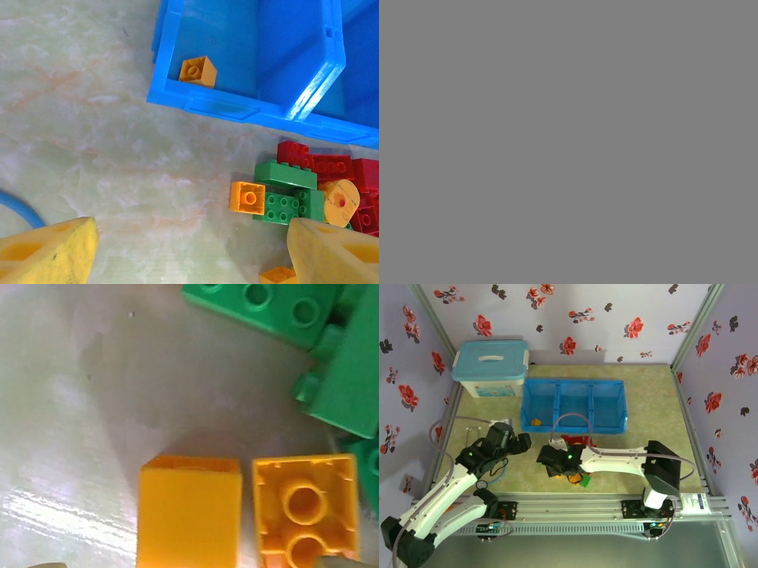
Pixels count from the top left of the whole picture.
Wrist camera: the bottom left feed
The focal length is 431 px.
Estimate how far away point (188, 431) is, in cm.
16.3
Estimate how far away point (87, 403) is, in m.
0.17
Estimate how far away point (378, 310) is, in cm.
12.3
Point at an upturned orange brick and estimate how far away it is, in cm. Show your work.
Pixel: (304, 544)
Opposite edges: (260, 557), (359, 551)
Size in the image = √((359 − 260)² + (557 − 551)²) = 99 px
Actual size ≈ 3.1 cm
Depth = focal length × actual size / size in the image = 431 × 3.1 / 99 = 13.5 cm
